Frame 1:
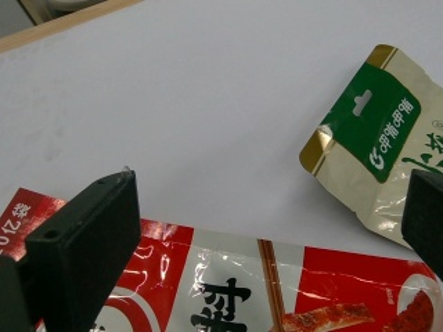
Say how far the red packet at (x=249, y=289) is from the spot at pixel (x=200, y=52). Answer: 213mm
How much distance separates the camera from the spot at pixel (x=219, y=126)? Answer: 216mm
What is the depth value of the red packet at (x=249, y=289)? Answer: 136mm
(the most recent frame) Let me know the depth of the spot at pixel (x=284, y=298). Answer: 128mm
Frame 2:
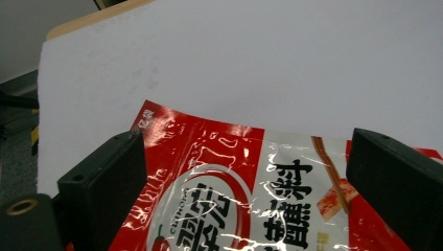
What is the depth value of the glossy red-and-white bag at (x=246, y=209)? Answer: 149mm
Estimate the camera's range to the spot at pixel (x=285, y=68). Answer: 228mm
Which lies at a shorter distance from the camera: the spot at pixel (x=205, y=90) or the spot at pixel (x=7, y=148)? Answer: The spot at pixel (x=205, y=90)
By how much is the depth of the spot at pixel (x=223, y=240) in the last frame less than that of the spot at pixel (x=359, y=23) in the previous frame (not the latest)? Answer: 125mm
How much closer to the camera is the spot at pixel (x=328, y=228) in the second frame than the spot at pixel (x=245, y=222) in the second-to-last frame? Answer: 40mm
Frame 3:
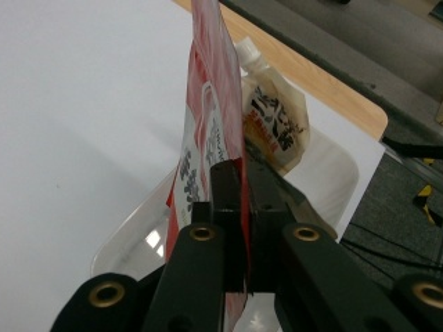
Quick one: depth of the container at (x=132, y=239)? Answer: 299mm
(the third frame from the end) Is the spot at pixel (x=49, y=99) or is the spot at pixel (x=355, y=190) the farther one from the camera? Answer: The spot at pixel (x=49, y=99)
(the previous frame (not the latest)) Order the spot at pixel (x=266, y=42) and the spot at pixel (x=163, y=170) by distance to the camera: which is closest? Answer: The spot at pixel (x=163, y=170)
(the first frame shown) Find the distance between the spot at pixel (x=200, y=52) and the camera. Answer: 274mm
